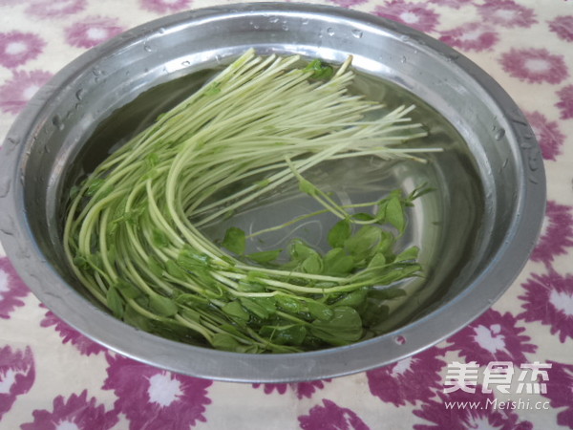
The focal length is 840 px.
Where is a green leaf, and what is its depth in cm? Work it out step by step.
Pixel: (339, 327)
Endpoints: (311, 333), (361, 322)
Apparent span = sqrt((361 - 311)**2 + (333 - 322)**2) = 51 px
Real span ~ 2.4 cm
Distance from the camera = focal length * real span / apparent span = 840 * 2.4 / 51 = 39.5 cm
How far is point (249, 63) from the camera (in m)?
0.526
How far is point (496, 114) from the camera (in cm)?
46.1
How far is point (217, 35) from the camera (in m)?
0.530
